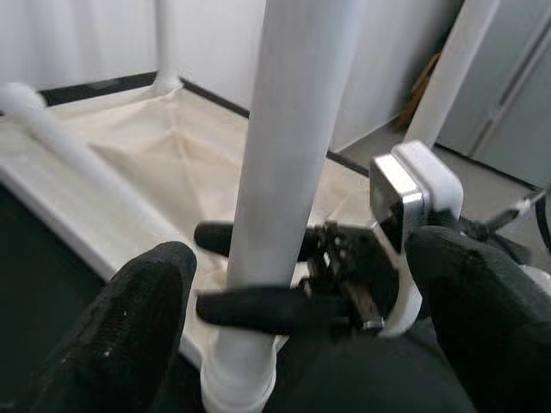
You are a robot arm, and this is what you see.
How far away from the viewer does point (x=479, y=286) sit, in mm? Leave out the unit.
69
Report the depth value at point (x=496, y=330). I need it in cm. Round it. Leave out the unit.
6
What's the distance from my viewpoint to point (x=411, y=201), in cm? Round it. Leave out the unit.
15
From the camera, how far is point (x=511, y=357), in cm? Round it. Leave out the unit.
6
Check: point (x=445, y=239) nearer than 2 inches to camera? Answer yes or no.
No.
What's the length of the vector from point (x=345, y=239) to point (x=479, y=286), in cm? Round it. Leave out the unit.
12
